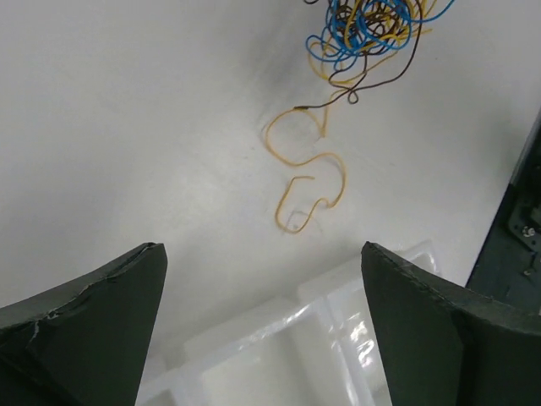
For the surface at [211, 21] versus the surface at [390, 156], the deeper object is the surface at [390, 156].
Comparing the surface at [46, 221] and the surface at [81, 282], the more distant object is the surface at [46, 221].
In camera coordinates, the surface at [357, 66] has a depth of 42 centimeters.
